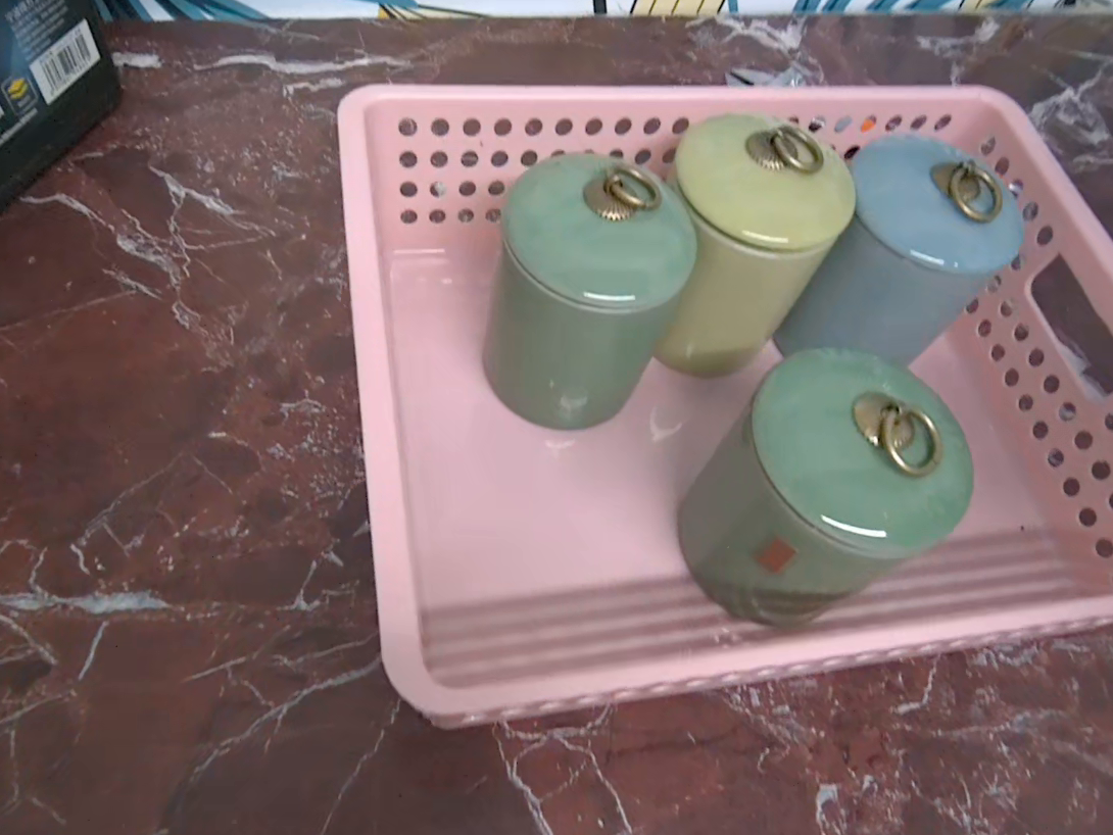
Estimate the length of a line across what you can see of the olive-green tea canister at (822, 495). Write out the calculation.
Real span ≈ 7.5 cm
Opposite edges: (758, 387), (873, 579)
Span in the image = √((873 − 758)² + (579 − 387)²) = 224 px
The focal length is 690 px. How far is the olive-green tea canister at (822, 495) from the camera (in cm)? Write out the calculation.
Depth = focal length × real span ÷ span in the image = 690 × 7.5 ÷ 224 = 23.1 cm
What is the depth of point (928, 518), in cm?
22.9
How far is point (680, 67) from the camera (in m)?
0.47
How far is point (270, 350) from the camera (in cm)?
33.7
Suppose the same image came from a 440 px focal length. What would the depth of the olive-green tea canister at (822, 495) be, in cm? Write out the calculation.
Depth = focal length × real span ÷ span in the image = 440 × 7.5 ÷ 224 = 14.7 cm
